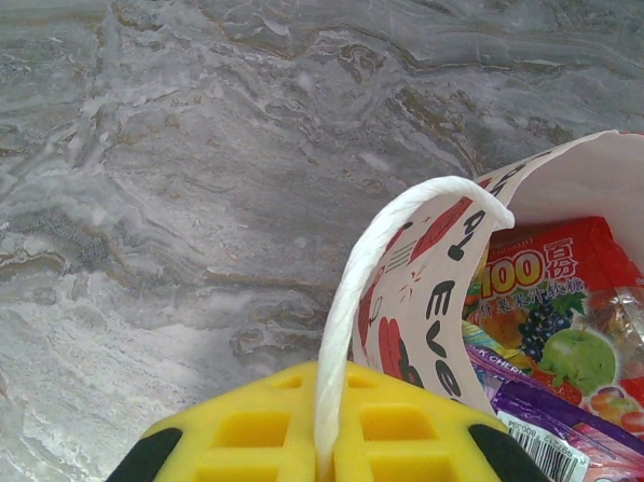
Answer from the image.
Looking at this frame, should the TCP go left to align with the red snack packet at (565,299)?
Answer: No
How far does the hand need to go straight ahead to be even with the red snack packet at (565,299), in cm?
Answer: 14.1 centimetres or so.
